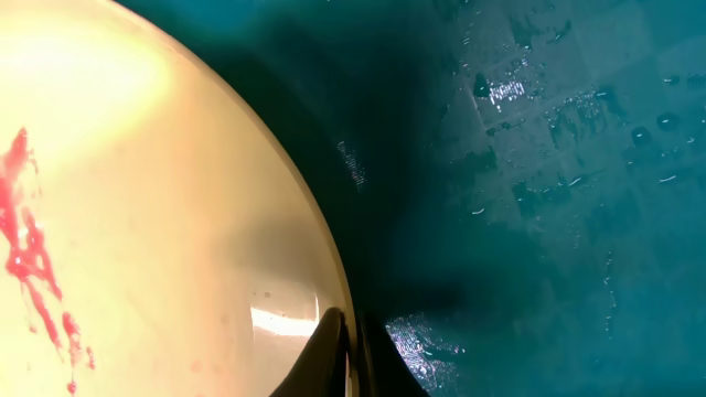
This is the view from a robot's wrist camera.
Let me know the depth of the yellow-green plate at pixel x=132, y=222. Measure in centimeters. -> 9.9 centimeters
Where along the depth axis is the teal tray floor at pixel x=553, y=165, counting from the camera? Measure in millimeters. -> 85 millimeters
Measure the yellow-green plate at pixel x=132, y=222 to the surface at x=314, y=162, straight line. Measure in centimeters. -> 5.4 centimeters
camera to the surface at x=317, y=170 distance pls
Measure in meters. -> 0.093 meters
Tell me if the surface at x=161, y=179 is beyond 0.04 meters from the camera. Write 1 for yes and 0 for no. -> 1
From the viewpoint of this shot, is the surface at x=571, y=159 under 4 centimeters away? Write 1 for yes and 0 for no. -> 0
